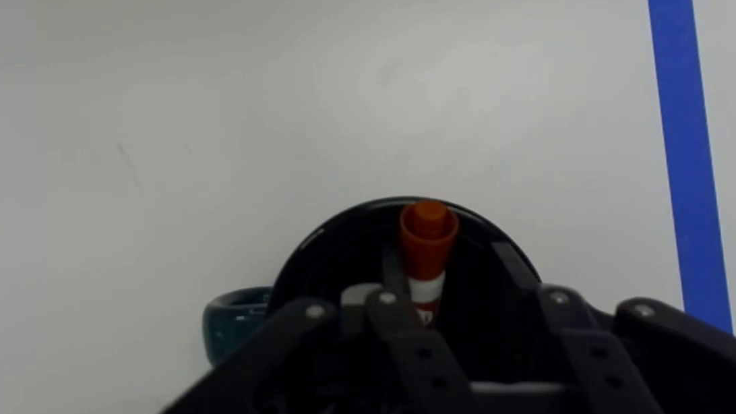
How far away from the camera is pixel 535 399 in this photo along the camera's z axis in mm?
94

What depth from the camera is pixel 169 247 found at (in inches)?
10.47

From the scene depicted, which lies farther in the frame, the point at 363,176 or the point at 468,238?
the point at 363,176

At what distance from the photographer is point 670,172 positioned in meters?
0.275

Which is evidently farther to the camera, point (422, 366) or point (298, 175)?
point (298, 175)

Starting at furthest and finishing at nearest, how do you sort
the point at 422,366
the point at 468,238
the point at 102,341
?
the point at 102,341 → the point at 468,238 → the point at 422,366

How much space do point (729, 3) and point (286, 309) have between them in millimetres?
300

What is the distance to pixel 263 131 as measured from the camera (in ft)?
0.885

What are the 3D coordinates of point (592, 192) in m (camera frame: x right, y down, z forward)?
(0.121, -0.008, 0.273)

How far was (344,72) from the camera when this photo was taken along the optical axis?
10.71 inches

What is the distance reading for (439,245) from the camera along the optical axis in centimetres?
14.8

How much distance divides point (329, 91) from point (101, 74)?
0.413 feet

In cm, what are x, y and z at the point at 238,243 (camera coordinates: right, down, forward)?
(-7.1, 2.0, 26.7)

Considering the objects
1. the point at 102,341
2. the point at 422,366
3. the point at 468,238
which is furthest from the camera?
the point at 102,341

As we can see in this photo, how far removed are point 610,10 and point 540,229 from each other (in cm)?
12.5

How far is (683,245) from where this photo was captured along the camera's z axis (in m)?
0.273

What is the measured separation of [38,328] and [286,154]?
16.6 cm

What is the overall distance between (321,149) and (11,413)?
0.223m

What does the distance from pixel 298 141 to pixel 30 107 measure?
0.149 m

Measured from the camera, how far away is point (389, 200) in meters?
0.175

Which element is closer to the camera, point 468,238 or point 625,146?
point 468,238

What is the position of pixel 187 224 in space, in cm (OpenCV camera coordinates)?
(-9.9, 0.9, 26.7)

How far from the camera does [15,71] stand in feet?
0.881
